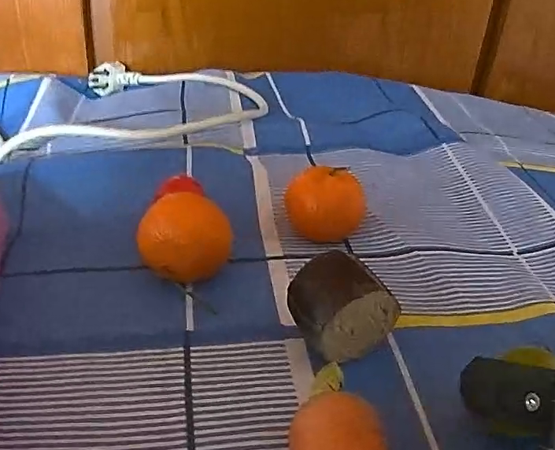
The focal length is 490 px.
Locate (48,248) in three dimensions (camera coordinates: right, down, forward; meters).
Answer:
(-0.111, 0.005, 0.217)

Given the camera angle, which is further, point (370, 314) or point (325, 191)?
point (325, 191)

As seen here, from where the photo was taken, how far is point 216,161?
0.915 ft

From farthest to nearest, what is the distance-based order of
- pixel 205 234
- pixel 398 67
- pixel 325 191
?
pixel 398 67, pixel 325 191, pixel 205 234

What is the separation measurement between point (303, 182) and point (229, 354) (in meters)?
0.091

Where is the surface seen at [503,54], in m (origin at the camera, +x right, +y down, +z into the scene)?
(0.229, -0.198, 0.461)

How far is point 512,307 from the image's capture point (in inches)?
7.81

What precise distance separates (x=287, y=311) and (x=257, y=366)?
3.2 cm

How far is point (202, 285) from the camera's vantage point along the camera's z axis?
20.1cm

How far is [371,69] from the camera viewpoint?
45.8cm

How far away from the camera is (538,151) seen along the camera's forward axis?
36.0cm

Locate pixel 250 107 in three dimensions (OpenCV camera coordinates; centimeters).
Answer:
(-2.1, -8.9, 35.5)

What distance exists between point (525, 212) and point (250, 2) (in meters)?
0.294

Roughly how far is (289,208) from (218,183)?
0.053 meters

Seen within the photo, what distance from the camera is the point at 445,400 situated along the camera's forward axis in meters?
0.155

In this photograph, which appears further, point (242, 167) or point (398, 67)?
point (398, 67)

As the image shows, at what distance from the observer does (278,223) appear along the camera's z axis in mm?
241

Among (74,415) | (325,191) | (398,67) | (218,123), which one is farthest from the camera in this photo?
(398,67)

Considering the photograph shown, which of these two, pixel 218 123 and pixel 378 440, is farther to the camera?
pixel 218 123

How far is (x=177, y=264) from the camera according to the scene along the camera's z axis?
191 mm

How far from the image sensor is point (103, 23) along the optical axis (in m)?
0.392

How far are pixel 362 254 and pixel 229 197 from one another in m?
0.076

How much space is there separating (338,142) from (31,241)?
194mm
